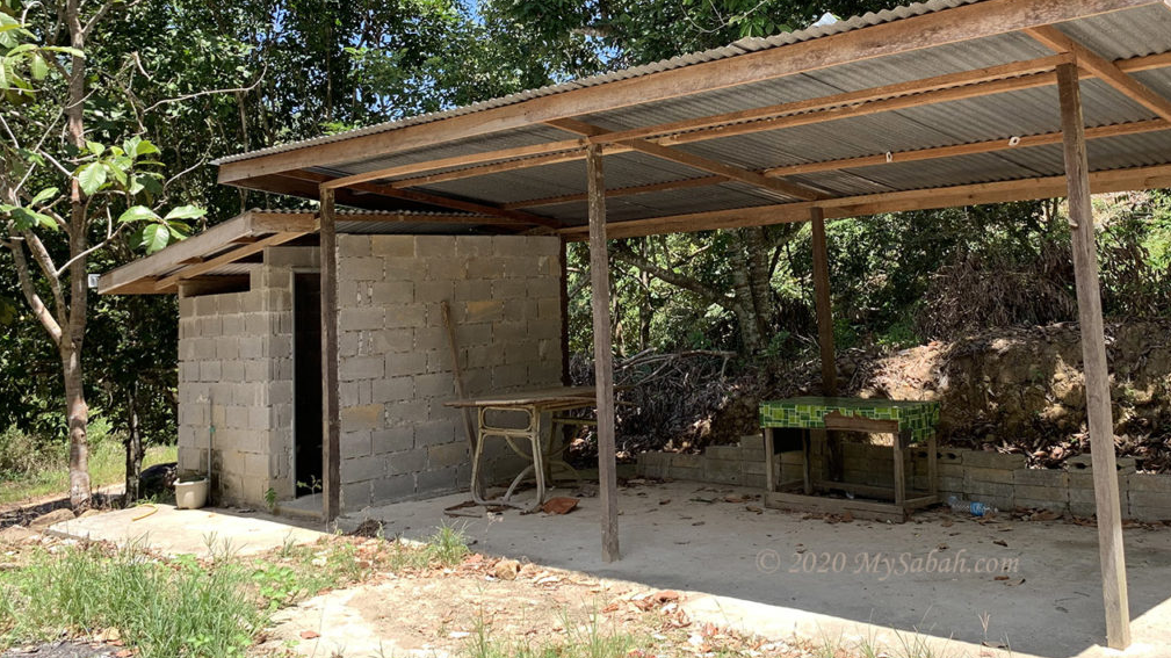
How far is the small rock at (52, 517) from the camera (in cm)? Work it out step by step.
Endpoints: (29, 526), (73, 511)
Real span: about 38.6 cm
Span in the image = sqrt((73 - 29)^2 + (526 - 511)^2) = 46 px
Focal length: about 980 px
Distance from the camera = focal length * real span / span in the image = 980 * 38.6 / 46 = 822.3 cm
